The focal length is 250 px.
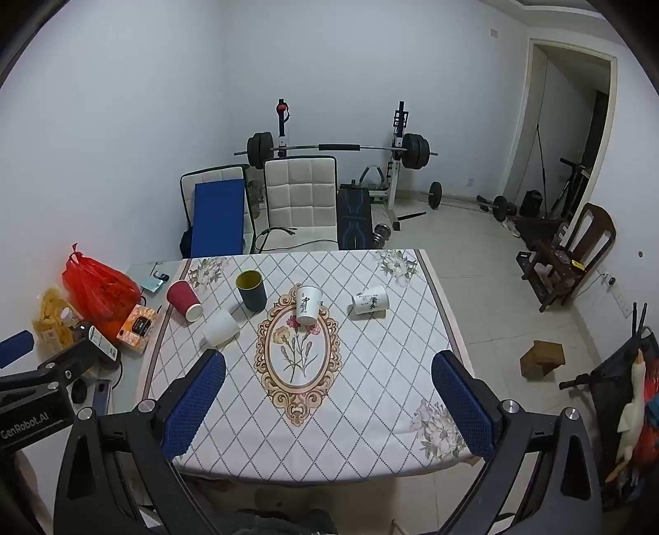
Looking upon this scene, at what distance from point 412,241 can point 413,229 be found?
0.205m

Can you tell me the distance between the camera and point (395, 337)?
25.52 inches

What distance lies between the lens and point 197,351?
60.9cm

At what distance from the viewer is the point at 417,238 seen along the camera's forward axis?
2.200 metres

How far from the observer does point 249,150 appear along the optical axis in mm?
1814

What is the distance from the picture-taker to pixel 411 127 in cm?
210.1

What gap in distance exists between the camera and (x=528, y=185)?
2437 millimetres

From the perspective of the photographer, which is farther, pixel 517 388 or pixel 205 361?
pixel 517 388

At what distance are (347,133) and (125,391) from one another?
2.497m

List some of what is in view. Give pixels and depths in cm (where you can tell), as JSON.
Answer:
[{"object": "red ribbed cup", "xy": [183, 300], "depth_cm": 64.9}, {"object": "white printed cup", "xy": [307, 304], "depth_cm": 64.7}, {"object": "plain white cup", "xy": [220, 327], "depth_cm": 59.6}, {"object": "wooden chair", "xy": [577, 255]}]

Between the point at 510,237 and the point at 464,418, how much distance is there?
3.081 metres

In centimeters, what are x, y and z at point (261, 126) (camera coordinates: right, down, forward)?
(-62.5, -144.0, 201.4)

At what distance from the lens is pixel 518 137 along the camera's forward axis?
6.564 ft

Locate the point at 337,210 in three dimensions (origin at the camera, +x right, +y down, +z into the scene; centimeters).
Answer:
(5.6, -40.8, 147.2)

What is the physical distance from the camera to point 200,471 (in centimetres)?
38.6

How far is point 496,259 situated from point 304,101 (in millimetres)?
2323

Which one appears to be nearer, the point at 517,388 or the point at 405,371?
the point at 405,371
